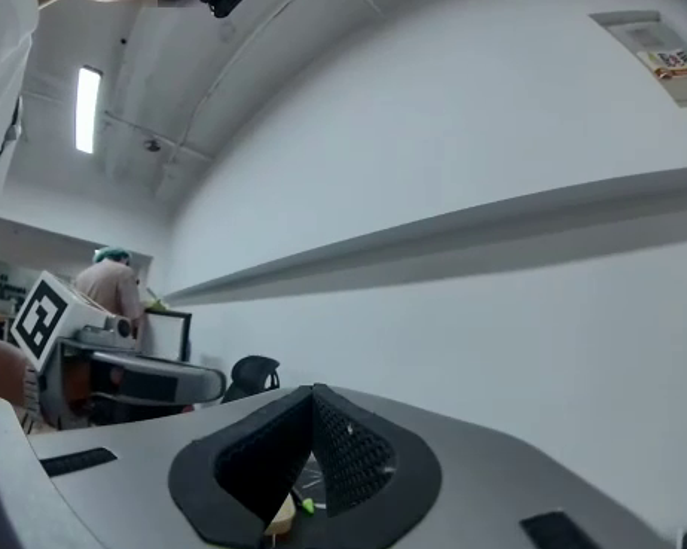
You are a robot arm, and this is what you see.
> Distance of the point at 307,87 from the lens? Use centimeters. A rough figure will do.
about 129 centimeters
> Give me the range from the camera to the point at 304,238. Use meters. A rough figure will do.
about 0.99 meters
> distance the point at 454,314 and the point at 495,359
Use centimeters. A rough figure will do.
about 19 centimeters
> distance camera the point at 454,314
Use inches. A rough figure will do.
about 28 inches
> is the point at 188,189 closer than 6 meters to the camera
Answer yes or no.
yes
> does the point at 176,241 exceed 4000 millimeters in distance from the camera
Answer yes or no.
no
